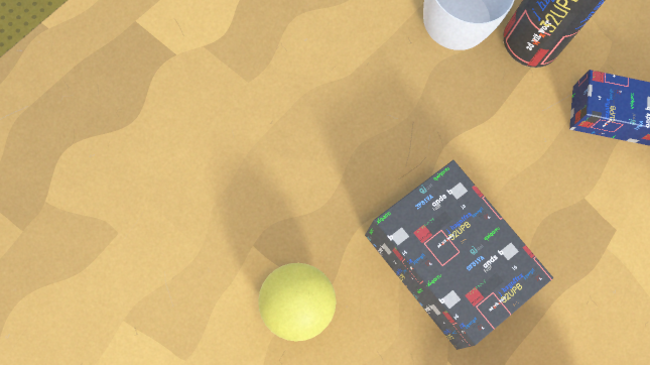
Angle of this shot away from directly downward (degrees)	19
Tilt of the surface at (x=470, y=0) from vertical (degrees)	90
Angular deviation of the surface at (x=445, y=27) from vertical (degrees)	4
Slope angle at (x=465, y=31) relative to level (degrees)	87
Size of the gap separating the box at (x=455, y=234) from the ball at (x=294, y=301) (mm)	50
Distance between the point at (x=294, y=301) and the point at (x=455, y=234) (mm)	129
